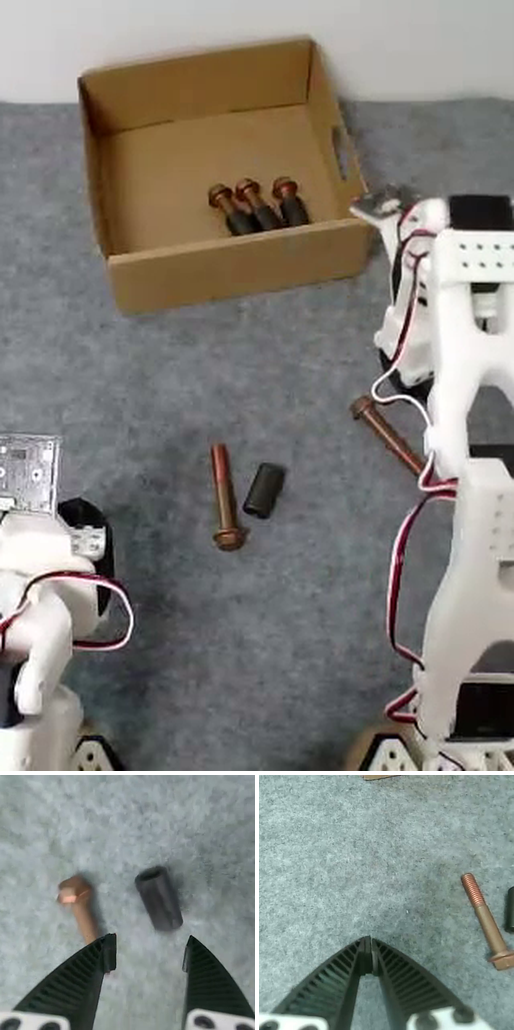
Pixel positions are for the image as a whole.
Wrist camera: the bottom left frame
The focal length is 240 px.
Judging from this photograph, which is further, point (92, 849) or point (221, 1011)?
point (92, 849)

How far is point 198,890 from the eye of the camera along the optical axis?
0.455 feet

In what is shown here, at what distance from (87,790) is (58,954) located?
0.110m

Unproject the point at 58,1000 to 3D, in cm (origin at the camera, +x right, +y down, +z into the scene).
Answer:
(-2.4, 3.4, 8.5)

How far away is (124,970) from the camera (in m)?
0.174

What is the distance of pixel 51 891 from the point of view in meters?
0.147

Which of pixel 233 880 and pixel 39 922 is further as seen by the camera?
pixel 39 922

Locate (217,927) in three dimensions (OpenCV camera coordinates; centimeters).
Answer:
(5.6, 1.6, 14.9)

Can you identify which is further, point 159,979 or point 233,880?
point 159,979

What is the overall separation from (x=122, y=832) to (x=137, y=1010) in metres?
0.142

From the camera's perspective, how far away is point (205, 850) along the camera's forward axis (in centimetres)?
12.8

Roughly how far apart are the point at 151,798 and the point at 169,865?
36 millimetres

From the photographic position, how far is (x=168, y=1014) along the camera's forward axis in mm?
195

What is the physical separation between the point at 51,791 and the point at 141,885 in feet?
0.212

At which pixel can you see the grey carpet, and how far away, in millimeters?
[225,839], 124 millimeters

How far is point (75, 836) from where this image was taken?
13.0 centimetres

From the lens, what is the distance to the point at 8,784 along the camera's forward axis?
0.397 feet

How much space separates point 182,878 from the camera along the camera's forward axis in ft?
0.447
